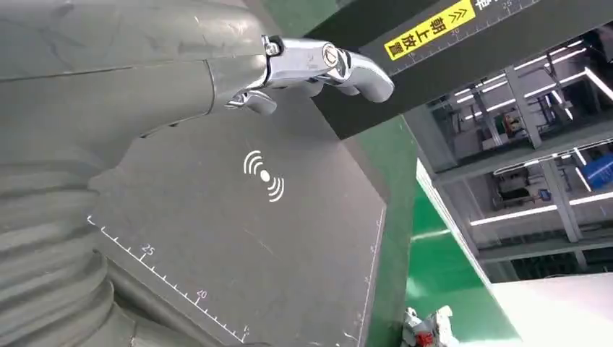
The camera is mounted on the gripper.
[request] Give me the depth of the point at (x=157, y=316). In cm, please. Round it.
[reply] ~19 cm
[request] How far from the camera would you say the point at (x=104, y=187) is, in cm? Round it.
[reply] ~18 cm
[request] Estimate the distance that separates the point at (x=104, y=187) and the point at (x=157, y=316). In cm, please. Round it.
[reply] ~8 cm
